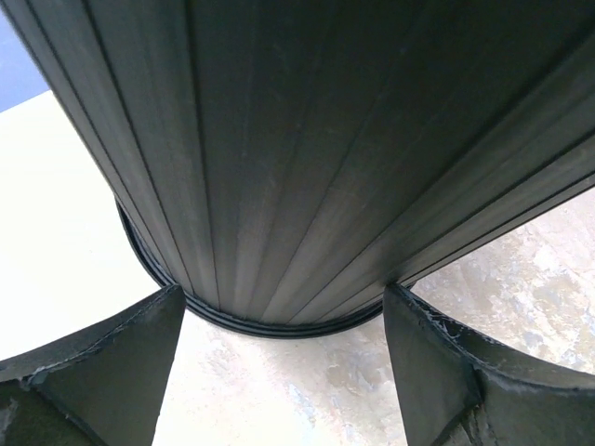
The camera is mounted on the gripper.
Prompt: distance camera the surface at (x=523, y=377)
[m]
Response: It's about 0.067 metres away.

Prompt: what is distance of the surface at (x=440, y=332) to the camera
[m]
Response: Around 0.097 metres.

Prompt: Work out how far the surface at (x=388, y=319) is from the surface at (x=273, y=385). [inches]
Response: Around 5.6 inches.

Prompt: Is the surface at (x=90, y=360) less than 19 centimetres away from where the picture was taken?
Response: yes

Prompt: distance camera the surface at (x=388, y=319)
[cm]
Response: The camera is 14.1 centimetres from the surface at (x=388, y=319).

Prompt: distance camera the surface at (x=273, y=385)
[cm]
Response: I'd say 25.7 centimetres.

